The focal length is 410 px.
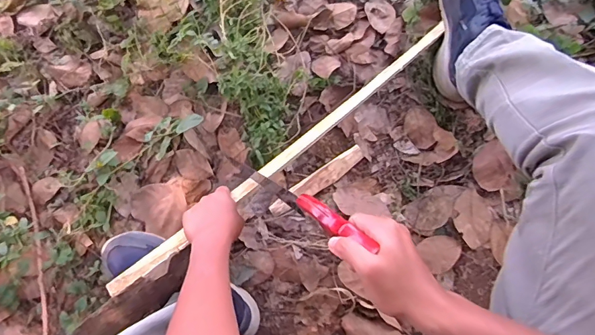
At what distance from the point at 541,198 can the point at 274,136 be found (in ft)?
1.582

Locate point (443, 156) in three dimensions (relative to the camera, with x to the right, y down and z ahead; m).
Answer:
(0.278, -0.022, 0.790)

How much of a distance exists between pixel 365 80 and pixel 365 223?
49.1 centimetres

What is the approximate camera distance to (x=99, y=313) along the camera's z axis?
58.3 centimetres

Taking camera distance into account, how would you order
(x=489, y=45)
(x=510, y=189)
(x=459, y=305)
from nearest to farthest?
(x=459, y=305)
(x=489, y=45)
(x=510, y=189)

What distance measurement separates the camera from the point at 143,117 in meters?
0.864

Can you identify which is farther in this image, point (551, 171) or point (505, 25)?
point (505, 25)

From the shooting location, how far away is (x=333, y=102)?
851 mm

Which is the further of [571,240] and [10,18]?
[10,18]

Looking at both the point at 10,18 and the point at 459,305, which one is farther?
the point at 10,18

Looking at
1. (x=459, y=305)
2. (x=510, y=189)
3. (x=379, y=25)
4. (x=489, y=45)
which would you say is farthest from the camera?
(x=379, y=25)

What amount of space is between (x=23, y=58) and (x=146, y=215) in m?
0.470

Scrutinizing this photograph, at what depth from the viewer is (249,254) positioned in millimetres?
777

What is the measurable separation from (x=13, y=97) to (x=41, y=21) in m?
0.180

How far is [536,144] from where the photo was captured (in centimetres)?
47.3

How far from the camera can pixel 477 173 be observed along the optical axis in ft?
2.536

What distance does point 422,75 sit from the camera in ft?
2.748

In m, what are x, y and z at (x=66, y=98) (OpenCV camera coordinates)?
(-0.510, -0.153, 0.894)

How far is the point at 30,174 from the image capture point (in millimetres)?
861

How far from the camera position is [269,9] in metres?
0.894

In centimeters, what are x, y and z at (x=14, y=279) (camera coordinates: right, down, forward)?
(-53.5, 21.2, 77.3)

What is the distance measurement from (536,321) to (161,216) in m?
0.635

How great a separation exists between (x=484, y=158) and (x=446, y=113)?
115 mm
